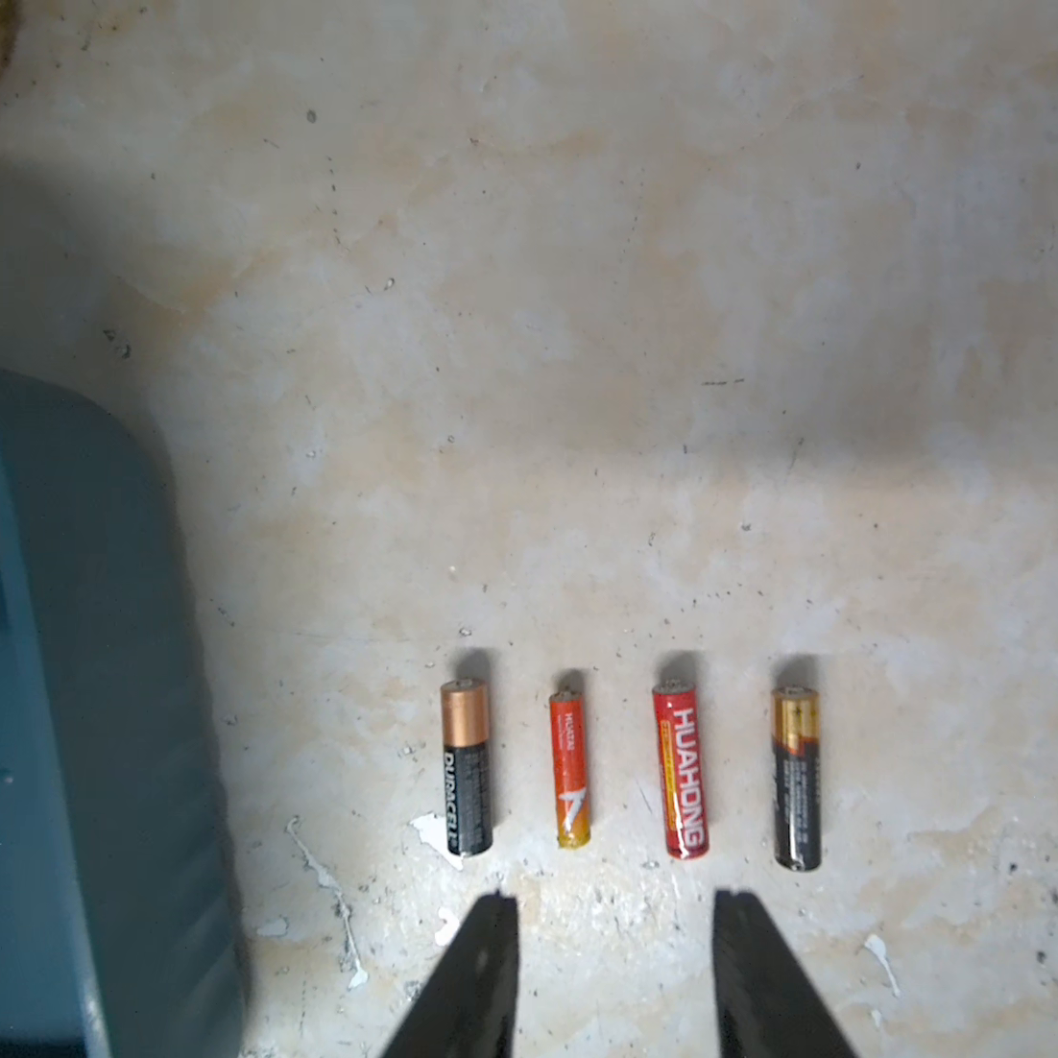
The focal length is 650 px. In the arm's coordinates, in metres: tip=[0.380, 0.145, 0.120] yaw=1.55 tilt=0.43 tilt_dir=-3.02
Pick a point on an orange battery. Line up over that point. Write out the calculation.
Orange battery: pixel (564, 706)
Spot straight below the gripper: (621, 728)
Offset right in the image ≈ -0.017 m
Offset up in the image ≈ 0.008 m
Image right, in the arm's axes = (cos(yaw), sin(yaw)) = (cos(1.55), sin(1.55)) = (0.021, 1.000)
Image up, in the arm's axes = (-sin(yaw), cos(yaw)) = (-1.000, 0.021)
Move = offset right × image right + offset up × image up = -0.017 × (0.021, 1.000) + 0.008 × (-1.000, 0.021) = (-0.008, -0.017) m
New position = tip + move = (0.380, 0.145) + (-0.008, -0.017) = (0.372, 0.128) m
Distance to move = √((-0.008)² + (-0.017)²) = 0.019 m
Lined up already (within 0.02 m)? 0.019 < 0.02, so yes
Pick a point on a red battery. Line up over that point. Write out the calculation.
Red battery: pixel (679, 741)
Spot straight below the gripper: (621, 728)
Offset right in the image ≈ 0.017 m
Offset up in the image ≈ -0.001 m
Image right, in the arm's axes = (cos(yaw), sin(yaw)) = (cos(1.55), sin(1.55)) = (0.021, 1.000)
Image up, in the arm's axes = (-sin(yaw), cos(yaw)) = (-1.000, 0.021)
Move = offset right × image right + offset up × image up = 0.017 × (0.021, 1.000) + (-0.001) × (-1.000, 0.021) = (0.001, 0.017) m
New position = tip + move = (0.380, 0.145) + (0.001, 0.017) = (0.381, 0.162) m
Distance to move = √(0.001² + 0.017²) = 0.017 m
Lined up already (within 0.02 m)? 0.017 < 0.02, so yes
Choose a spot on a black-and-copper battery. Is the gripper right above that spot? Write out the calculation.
Black-and-copper battery: pixel (794, 702)
Spot straight below the gripper: (621, 728)
Offset right in the image ≈ 0.051 m
Offset up in the image ≈ 0.011 m
Image right, in the arm's axes = (cos(yaw), sin(yaw)) = (cos(1.55), sin(1.55)) = (0.021, 1.000)
Image up, in the arm's axes = (-sin(yaw), cos(yaw)) = (-1.000, 0.021)
Move = offset right × image right + offset up × image up = 0.051 × (0.021, 1.000) + 0.011 × (-1.000, 0.021) = (-0.010, 0.051) m
New position = tip + move = (0.380, 0.145) + (-0.010, 0.051) = (0.370, 0.196) m
Distance to move = √((-0.010)² + 0.051²) = 0.052 m
Lined up (within 0.02 m)? 0.052 ≥ 0.02, so no
